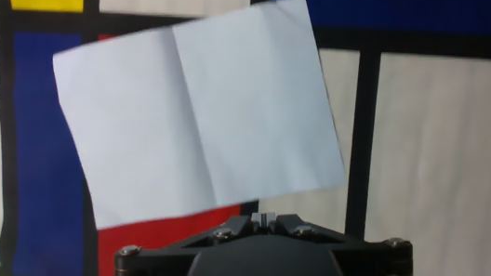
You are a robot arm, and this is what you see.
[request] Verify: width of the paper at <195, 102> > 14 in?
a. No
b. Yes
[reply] a
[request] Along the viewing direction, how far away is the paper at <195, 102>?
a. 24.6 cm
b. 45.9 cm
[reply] b
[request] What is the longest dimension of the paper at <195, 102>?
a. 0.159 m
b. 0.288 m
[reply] b
